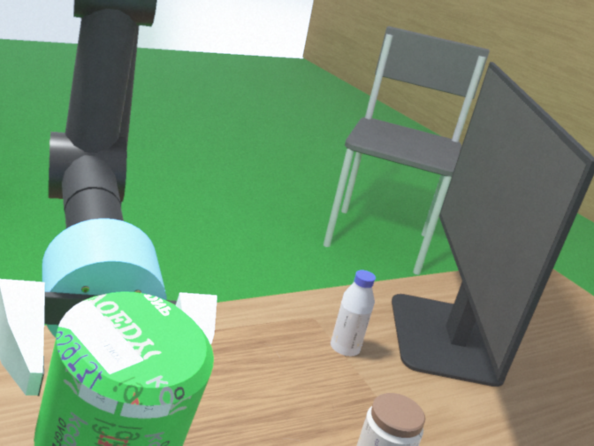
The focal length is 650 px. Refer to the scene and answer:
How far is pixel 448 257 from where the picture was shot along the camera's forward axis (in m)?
2.858

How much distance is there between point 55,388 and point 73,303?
0.092m

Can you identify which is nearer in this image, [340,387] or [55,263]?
[55,263]

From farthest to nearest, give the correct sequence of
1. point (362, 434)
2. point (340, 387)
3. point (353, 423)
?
point (340, 387) → point (353, 423) → point (362, 434)

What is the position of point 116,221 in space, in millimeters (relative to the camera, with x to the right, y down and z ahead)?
(-125, -1, 447)

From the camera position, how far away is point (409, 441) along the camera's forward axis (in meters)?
0.784

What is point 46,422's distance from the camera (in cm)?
34.0

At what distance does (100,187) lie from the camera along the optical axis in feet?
1.678

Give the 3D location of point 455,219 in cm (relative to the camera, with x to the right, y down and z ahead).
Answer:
(28.7, -0.7, 120.2)

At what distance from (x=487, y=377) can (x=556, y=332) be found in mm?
264

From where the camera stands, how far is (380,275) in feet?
8.523

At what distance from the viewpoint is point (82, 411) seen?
0.318m

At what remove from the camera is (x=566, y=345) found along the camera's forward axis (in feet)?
3.971

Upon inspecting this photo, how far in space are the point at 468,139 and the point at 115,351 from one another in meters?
1.009

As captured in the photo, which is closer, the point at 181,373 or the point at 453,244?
the point at 181,373

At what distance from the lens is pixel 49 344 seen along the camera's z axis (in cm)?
92.5

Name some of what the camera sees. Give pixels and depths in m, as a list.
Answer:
- jar [392,422]: 0.781 m
- monitor [497,236]: 0.976 m
- bottle [354,315]: 1.011 m

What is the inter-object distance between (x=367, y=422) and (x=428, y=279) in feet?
1.865
